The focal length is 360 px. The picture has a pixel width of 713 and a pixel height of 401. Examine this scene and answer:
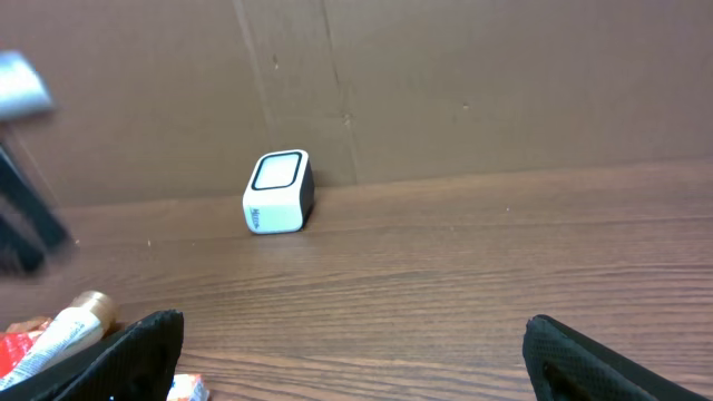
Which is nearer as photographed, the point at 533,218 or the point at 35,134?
the point at 533,218

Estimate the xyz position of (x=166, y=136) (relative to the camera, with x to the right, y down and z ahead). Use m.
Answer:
(-0.373, -0.125, 0.719)

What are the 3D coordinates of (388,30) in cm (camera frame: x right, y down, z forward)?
(5.3, -25.2, 53.9)

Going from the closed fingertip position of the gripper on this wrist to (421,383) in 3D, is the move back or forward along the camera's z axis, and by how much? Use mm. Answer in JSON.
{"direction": "forward", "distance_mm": 184}

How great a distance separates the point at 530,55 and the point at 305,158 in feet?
1.187

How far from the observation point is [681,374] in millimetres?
249

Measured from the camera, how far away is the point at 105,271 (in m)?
0.533

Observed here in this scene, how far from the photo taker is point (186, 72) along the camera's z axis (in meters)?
0.645

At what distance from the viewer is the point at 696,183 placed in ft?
1.507

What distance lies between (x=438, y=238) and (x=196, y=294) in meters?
0.305

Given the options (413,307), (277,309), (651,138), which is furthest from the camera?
(651,138)

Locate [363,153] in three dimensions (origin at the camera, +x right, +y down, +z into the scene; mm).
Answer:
(18, -80, 635)

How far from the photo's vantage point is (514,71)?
0.526m

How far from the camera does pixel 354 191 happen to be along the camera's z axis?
0.629 metres

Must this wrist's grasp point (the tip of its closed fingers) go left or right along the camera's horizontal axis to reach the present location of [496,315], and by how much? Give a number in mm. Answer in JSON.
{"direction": "right", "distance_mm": 130}

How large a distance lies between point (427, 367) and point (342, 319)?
0.098 m

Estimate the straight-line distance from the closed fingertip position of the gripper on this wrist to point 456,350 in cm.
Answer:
24.2

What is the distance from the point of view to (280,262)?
0.469 m

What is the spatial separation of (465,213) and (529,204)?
3.40 inches

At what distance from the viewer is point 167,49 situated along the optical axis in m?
0.632

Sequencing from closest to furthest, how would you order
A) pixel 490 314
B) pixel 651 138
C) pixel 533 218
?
pixel 490 314 → pixel 533 218 → pixel 651 138

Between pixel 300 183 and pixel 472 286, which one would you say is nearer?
pixel 472 286

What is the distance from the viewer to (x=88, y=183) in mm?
837

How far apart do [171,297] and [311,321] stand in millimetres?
198

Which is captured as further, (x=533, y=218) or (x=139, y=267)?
(x=139, y=267)

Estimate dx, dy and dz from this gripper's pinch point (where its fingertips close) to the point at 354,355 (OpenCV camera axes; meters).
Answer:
(0.002, 0.102, 0.219)

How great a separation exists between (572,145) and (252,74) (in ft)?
1.740
